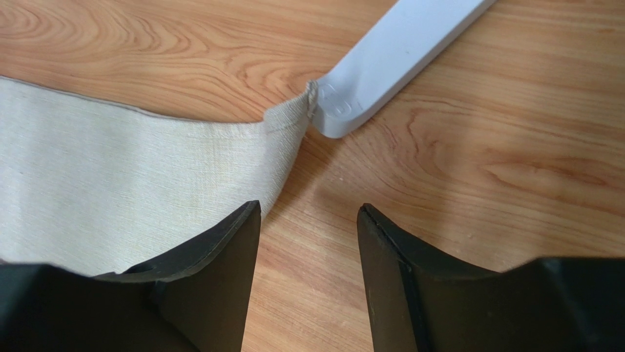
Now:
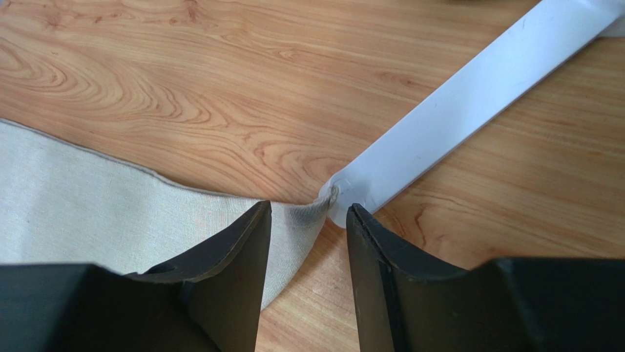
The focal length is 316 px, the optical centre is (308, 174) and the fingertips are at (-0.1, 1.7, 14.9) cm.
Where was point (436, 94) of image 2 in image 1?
out of view
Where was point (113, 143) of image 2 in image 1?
[94, 85]
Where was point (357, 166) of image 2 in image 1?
[340, 71]
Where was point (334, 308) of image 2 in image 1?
[326, 227]
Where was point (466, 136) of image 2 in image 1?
[457, 25]
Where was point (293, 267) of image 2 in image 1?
[277, 185]
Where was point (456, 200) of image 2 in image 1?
[450, 102]
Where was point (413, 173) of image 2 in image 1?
[401, 71]
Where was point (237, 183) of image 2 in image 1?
[221, 110]
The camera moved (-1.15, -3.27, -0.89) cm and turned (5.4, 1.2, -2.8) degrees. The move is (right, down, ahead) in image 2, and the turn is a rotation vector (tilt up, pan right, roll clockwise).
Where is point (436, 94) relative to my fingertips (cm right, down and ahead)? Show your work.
Same point in image 1: out of view, so can't triangulate
Depth ≈ 16.4 cm
Right of the camera = (x - centre x) · depth / focal length = (436 - 308) · 16.4 / 316 = 6.6 cm
Down from the camera = (y - centre y) · depth / focal length = (94 - 174) · 16.4 / 316 = -4.2 cm
Offset = (right, down, depth) - fingertips = (6.6, -4.2, 16.4) - (-0.1, 1.7, 14.9) = (6.7, -5.9, 1.5) cm
Between the fingers? no
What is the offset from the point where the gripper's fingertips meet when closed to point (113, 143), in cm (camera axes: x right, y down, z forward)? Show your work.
Same point in image 1: (94, 85)
Lens distortion: small
Without the rotation = (94, 85) rotated by (-5.4, -1.2, 2.8) degrees = (93, 105)
Shift in y = 105 - 143 = -38 px
Pixels from centre = 105 - 174 = -69 px
Depth = (focal length · move down - pixels from centre · move ahead) / shift = (316 · (-3.27) - (-69) · (-0.89)) / (-38) = (-1033.32 - 61.41) / (-38) = -1094.73 / (-38) = 28.8 cm
Right of the camera ≈ -18.0 cm
Down from the camera ≈ -2.8 cm
Offset = (right, down, depth) - fingertips = (-18.0, -2.8, 28.8) - (-0.1, 1.7, 14.9) = (-17.9, -4.5, 13.9) cm
Between the fingers? no
